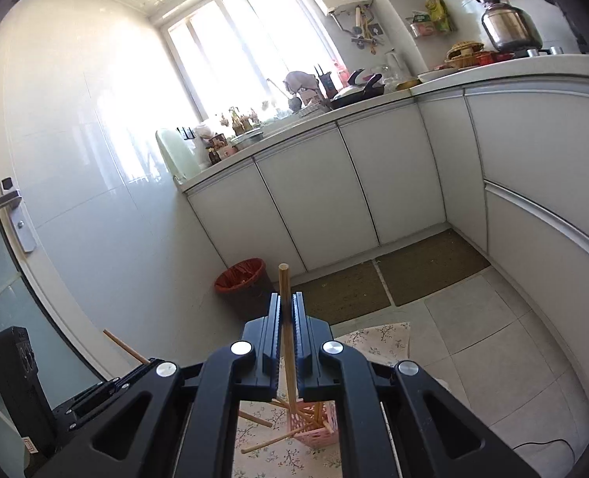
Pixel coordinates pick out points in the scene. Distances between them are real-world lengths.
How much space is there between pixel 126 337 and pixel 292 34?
6.417 ft

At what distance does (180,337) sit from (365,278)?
2.868 feet

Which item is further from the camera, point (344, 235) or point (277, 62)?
point (277, 62)

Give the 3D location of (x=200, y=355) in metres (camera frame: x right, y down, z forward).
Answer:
(-0.369, 0.458, 0.820)

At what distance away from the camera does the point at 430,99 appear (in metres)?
0.744

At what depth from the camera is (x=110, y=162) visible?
0.671 m

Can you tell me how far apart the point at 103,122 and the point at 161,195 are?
433 mm

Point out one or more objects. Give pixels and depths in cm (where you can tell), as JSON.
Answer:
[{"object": "pink basket", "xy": [316, 433], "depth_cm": 29.2}, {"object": "floral-clothed bench", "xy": [276, 465]}]

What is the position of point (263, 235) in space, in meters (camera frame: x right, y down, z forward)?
(-0.155, -0.018, 1.192)

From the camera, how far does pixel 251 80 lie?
1.434 metres

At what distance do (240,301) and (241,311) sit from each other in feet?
0.233

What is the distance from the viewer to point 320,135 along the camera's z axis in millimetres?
974

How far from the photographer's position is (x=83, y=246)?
49.8cm

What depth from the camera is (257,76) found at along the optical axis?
1.421m

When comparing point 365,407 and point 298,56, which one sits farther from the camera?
point 298,56

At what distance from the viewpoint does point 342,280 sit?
1210mm

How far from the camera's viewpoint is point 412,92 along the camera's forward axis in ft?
2.714

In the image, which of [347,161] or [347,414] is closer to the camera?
[347,414]
